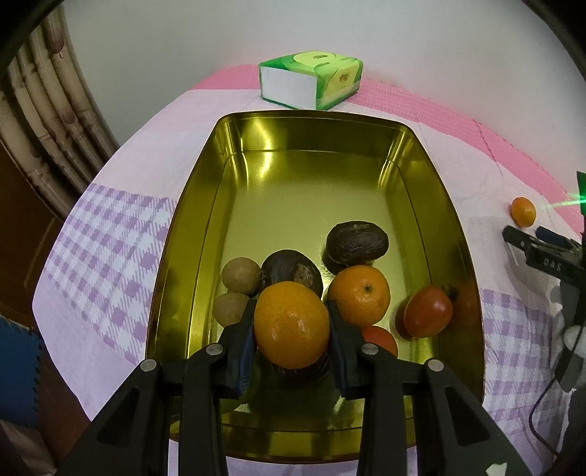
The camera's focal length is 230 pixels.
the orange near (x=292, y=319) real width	3.2 cm
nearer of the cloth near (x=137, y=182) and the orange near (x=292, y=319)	the orange
